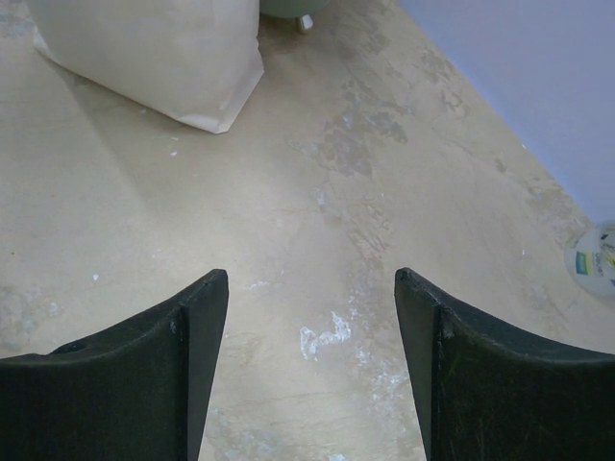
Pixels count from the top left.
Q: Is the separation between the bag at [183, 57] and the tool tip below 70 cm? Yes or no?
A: Yes.
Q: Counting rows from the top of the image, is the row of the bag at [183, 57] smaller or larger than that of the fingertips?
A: Smaller.
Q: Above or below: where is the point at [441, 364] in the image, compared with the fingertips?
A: Below.
